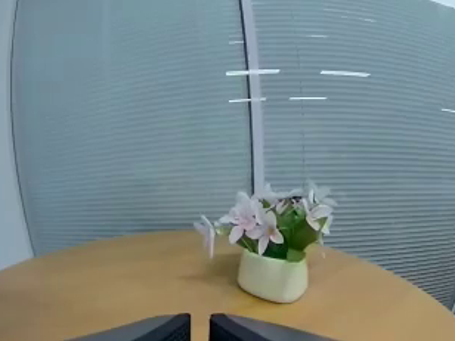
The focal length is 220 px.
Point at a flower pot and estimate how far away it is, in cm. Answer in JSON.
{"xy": [272, 279], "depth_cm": 33.8}
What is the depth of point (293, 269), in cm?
33.2
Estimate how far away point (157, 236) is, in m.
0.698
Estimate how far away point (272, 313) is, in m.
0.317
